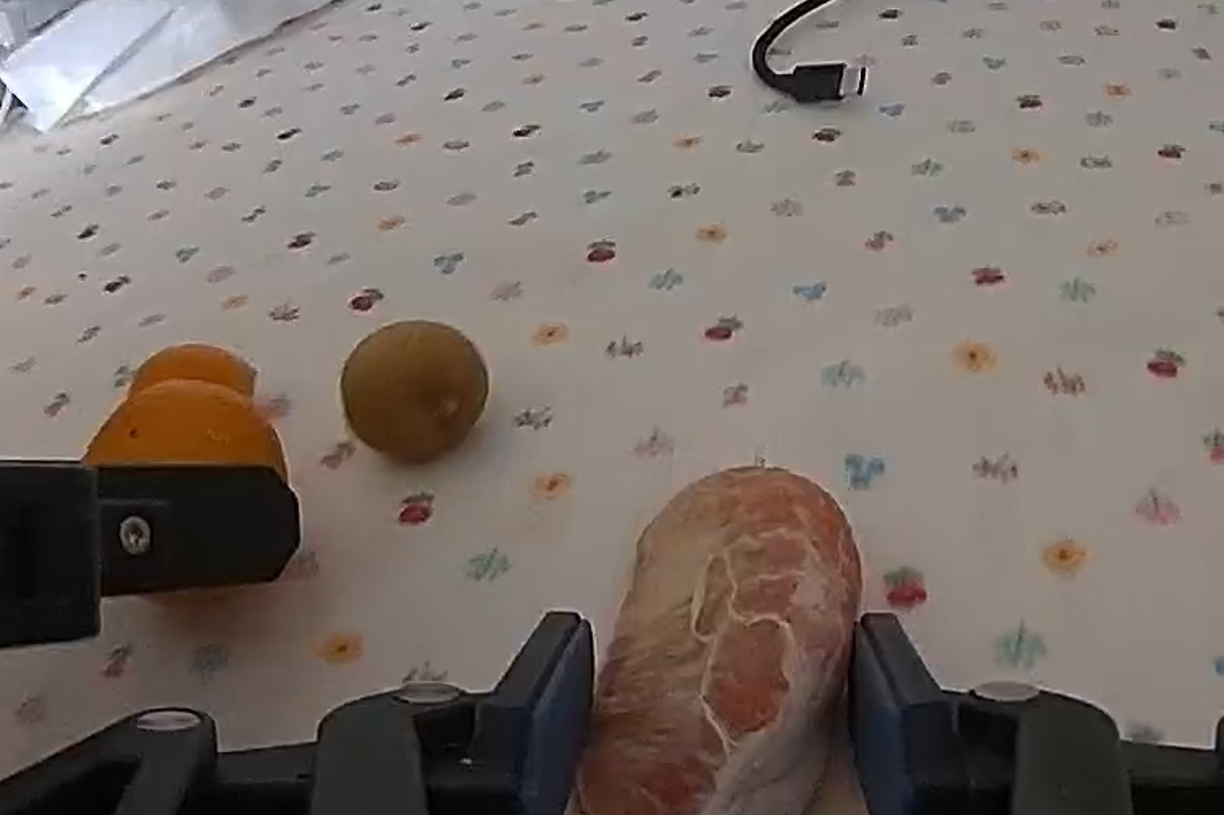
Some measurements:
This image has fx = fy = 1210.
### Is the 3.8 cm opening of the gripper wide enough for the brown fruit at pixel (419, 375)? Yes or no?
Yes.

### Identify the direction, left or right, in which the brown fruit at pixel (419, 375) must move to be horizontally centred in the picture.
Right.

